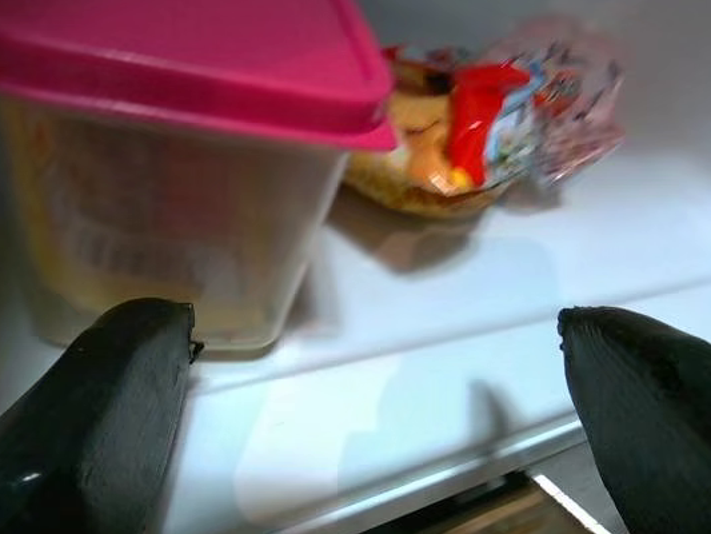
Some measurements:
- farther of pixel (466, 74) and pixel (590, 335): pixel (466, 74)
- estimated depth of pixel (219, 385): 4.6 inches
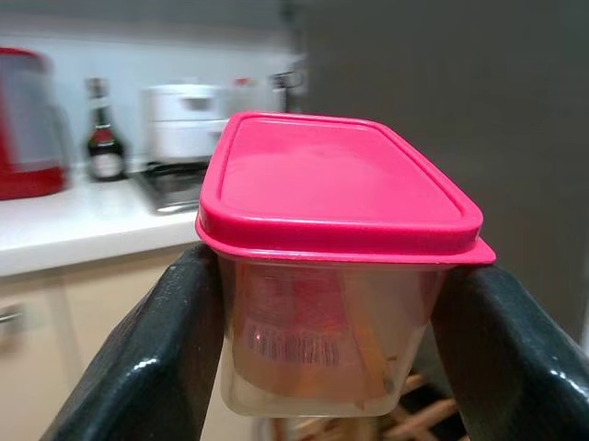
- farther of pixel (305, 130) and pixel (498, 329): pixel (305, 130)
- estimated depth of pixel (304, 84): 23.8 inches
